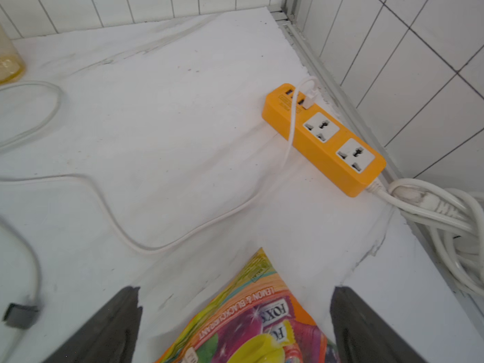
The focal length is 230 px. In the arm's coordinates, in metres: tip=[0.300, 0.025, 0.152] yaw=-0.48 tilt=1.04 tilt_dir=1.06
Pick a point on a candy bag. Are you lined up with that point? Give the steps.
Candy bag: pixel (259, 325)
Where the gripper would land if lowered vertically: (231, 312)
Error right in the image: about 0.021 m
Error up in the image: about -0.008 m
Image right, in the arm's axes = (cos(yaw), sin(yaw)) = (cos(-0.48), sin(-0.48)) = (0.887, -0.462)
Image up, in the arm's axes = (-sin(yaw), cos(yaw)) = (0.462, 0.887)
Move = error right * image right + error up * image up = 0.021 * (0.887, -0.462) + (-0.008) * (0.462, 0.887) = (0.015, -0.017) m
Target = tip + move = (0.300, 0.025) + (0.015, -0.017) = (0.315, 0.008) m
Distance to move = sqrt(0.015^2 + (-0.017)^2) = 0.023 m
Lined up (within 0.02 m)? 0.023 >= 0.02, so no
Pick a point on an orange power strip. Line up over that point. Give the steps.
Orange power strip: pixel (323, 139)
Where the gripper would land if lowered vertically: (231, 312)
Error right in the image: about 0.104 m
Error up in the image: about 0.165 m
Image right, in the arm's axes = (cos(yaw), sin(yaw)) = (cos(-0.48), sin(-0.48)) = (0.887, -0.462)
Image up, in the arm's axes = (-sin(yaw), cos(yaw)) = (0.462, 0.887)
Move = error right * image right + error up * image up = 0.104 * (0.887, -0.462) + 0.165 * (0.462, 0.887) = (0.168, 0.098) m
Target = tip + move = (0.300, 0.025) + (0.168, 0.098) = (0.468, 0.123) m
Distance to move = sqrt(0.168^2 + 0.098^2) = 0.194 m
Already lined up (within 0.02 m)? 0.194 >= 0.02, so no
